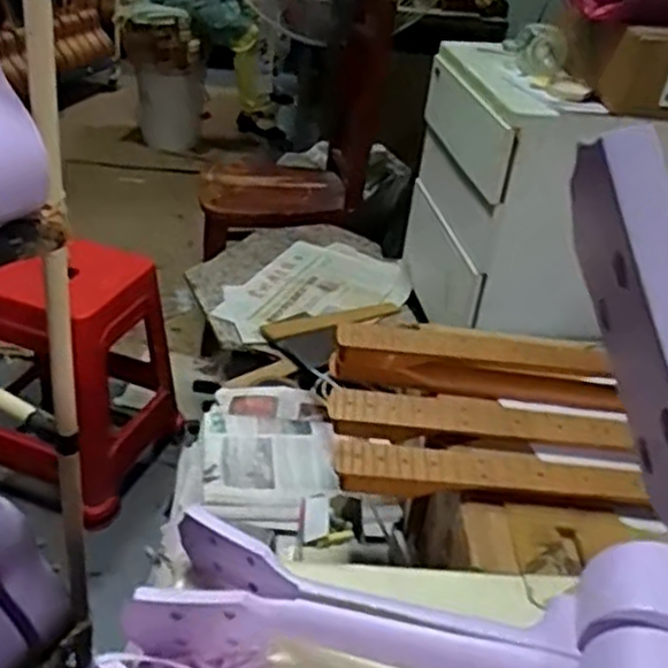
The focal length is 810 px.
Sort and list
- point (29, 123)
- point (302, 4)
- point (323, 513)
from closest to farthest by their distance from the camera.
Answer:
point (29, 123) → point (323, 513) → point (302, 4)

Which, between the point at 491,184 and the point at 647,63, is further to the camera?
the point at 491,184

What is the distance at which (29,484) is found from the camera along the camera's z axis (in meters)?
1.79

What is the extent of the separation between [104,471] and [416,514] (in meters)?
0.81

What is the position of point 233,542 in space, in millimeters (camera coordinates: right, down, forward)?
(-83, 172, 684)

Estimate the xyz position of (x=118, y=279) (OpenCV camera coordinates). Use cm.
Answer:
(-42.3, -10.7, 158.5)

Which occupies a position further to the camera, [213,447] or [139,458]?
[139,458]

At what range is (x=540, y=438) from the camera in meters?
0.93

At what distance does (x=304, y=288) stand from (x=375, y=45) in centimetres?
87.2

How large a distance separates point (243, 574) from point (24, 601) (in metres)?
0.63

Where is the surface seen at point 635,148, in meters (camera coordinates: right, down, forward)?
(0.074, -0.045, 0.196)

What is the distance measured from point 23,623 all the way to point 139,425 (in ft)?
2.15

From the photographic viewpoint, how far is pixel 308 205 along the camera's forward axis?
2.08 m

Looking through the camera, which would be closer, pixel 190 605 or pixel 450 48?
pixel 190 605

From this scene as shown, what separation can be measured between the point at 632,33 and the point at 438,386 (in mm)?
597

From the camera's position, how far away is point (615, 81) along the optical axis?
3.843 feet

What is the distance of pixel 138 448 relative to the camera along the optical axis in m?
1.80

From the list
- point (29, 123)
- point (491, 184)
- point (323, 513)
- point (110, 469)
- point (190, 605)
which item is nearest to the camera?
point (190, 605)

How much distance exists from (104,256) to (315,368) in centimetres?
57.0

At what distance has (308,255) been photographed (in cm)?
179.0

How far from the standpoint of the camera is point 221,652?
0.65 meters

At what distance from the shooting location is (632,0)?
1108mm

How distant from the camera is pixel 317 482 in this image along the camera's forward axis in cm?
111.9
